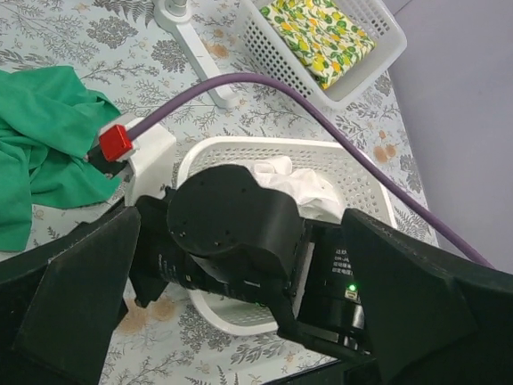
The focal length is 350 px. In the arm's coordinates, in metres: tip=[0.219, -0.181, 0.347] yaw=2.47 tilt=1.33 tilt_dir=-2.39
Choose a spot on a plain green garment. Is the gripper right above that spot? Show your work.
Plain green garment: pixel (33, 121)
Where the gripper would land: (195, 238)
Offset right in the picture ~ -0.107 m
Offset up in the picture ~ 0.163 m
Picture right, in the arm's axes = (cos(yaw), sin(yaw)) = (cos(2.47), sin(2.47)) = (-0.783, 0.622)
Picture up, in the arm's axes = (-sin(yaw), cos(yaw)) = (-0.622, -0.783)
Move = offset right * picture right + offset up * picture up = -0.107 * (-0.783, 0.622) + 0.163 * (-0.622, -0.783) = (-0.018, -0.194) m
New position = tip + move = (0.219, -0.181) + (-0.018, -0.194) = (0.201, -0.375) m
Length of the move = sqrt((-0.018)**2 + (-0.194)**2) = 0.195 m
Lined up (within 0.02 m)? 0.195 >= 0.02, so no
